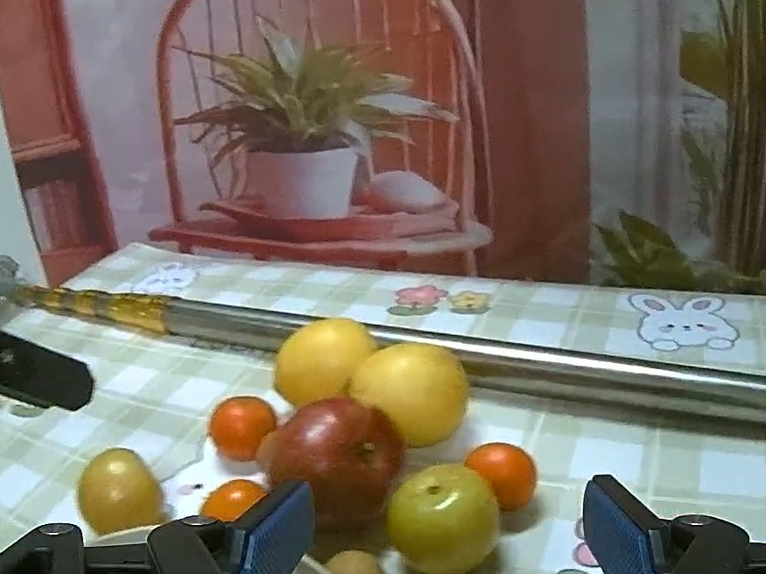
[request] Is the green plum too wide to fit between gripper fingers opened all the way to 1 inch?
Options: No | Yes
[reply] Yes
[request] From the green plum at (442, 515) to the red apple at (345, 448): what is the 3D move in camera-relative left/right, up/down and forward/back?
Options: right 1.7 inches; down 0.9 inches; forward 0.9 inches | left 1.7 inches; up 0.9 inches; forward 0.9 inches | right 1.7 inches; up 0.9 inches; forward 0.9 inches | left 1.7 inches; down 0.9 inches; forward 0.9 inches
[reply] left 1.7 inches; up 0.9 inches; forward 0.9 inches
